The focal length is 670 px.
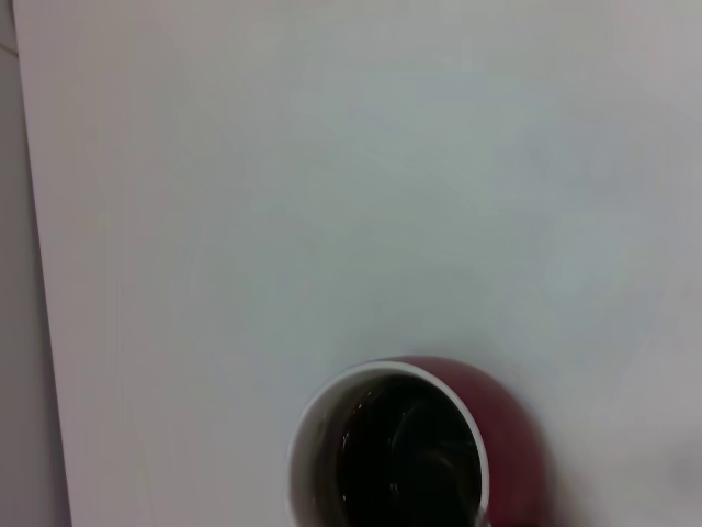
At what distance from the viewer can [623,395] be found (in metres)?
0.280

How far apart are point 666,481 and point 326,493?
0.136m

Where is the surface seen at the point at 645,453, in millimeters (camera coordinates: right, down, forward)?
(122, 76, 272)

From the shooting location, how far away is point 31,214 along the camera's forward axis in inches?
18.86

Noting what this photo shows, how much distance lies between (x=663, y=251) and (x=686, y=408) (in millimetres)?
65

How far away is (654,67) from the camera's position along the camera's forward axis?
0.985 ft

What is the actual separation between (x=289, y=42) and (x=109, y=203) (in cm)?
15.8

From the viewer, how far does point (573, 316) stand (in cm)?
29.5

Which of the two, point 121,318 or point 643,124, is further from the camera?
point 121,318

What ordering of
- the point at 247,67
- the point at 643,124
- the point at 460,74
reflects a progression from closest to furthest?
the point at 643,124 < the point at 460,74 < the point at 247,67

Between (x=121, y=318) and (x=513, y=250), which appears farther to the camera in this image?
(x=121, y=318)

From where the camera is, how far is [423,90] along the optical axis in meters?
0.352

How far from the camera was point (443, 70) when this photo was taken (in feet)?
1.148

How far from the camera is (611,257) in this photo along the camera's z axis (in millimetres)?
293

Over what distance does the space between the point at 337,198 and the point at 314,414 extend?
141mm

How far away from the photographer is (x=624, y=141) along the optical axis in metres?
0.300

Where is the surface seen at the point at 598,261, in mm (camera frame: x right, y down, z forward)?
(112, -2, 296)

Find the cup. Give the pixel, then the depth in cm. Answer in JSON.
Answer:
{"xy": [516, 438], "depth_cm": 29.6}
